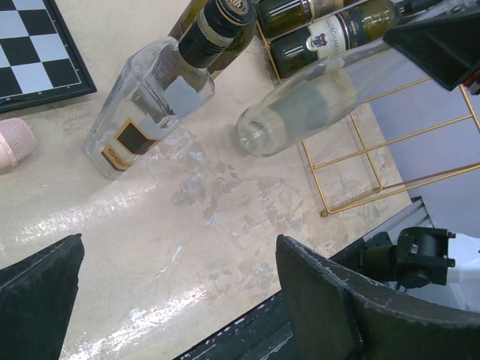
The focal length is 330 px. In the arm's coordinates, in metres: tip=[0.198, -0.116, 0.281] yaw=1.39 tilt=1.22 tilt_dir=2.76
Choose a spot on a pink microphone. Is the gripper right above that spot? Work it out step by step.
Pink microphone: at (2, 144)
Spot straight below the gripper: (73, 275)
Error right in the image ≈ -0.090 m
Error up in the image ≈ 0.122 m
Image right, in the arm's axes = (cos(yaw), sin(yaw)) = (cos(1.39), sin(1.39)) = (0.180, 0.984)
Image up, in the arm's axes = (-sin(yaw), cos(yaw)) = (-0.984, 0.180)
Move = error right × image right + error up × image up = -0.090 × (0.180, 0.984) + 0.122 × (-0.984, 0.180) = (-0.136, -0.067) m
New position = tip + move = (0.198, -0.116) + (-0.136, -0.067) = (0.062, -0.183) m
Distance to move = √((-0.136)² + (-0.067)²) = 0.152 m
Lined up (within 0.02 m)? 0.152 ≥ 0.02, so no
